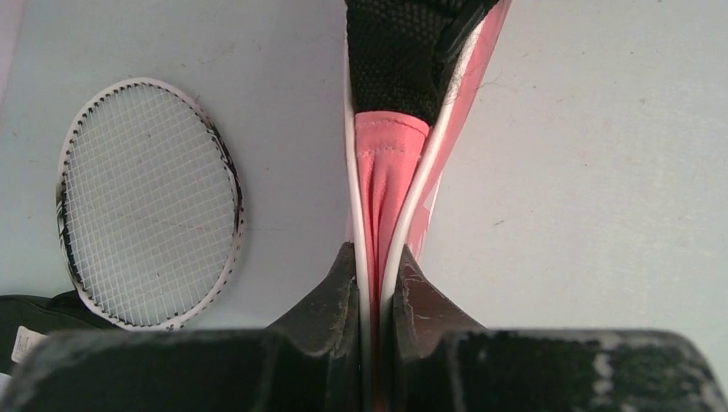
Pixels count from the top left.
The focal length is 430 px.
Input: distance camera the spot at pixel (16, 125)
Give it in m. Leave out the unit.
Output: 0.472
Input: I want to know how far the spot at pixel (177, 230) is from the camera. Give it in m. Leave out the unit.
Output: 0.402
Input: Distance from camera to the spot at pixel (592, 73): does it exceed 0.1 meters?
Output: yep
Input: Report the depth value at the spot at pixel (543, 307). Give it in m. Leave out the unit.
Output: 0.311
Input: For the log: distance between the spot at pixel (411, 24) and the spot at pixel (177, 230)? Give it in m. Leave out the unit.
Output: 0.364
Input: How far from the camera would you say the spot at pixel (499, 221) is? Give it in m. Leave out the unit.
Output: 0.323
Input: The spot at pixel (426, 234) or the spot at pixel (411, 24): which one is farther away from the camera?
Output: spot at pixel (426, 234)
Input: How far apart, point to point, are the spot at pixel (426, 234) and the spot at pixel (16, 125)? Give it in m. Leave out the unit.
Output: 0.455
